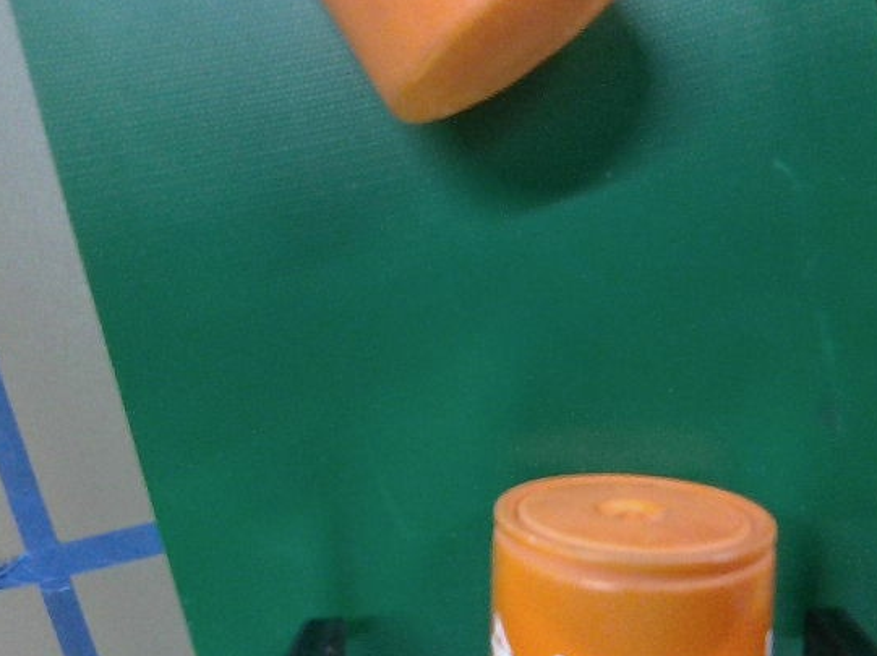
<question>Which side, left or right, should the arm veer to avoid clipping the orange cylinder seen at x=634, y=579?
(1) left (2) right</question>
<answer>(1)</answer>
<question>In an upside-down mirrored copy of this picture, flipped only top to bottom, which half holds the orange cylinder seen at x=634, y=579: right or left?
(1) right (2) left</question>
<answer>(1)</answer>
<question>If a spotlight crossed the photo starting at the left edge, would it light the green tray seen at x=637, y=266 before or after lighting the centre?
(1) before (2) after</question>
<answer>(2)</answer>
